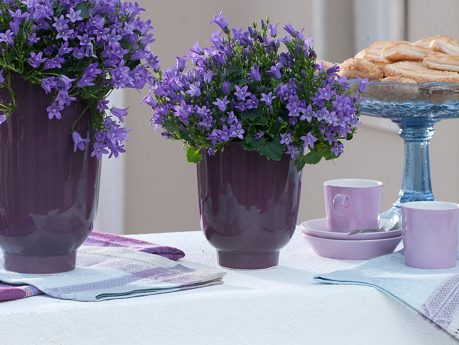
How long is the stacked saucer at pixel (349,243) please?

Around 0.13 m

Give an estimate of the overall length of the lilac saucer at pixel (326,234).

Around 0.14 m

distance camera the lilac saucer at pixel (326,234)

Around 1.52 m

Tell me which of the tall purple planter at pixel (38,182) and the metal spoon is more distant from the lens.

The metal spoon

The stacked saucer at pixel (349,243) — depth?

Around 1.50 m

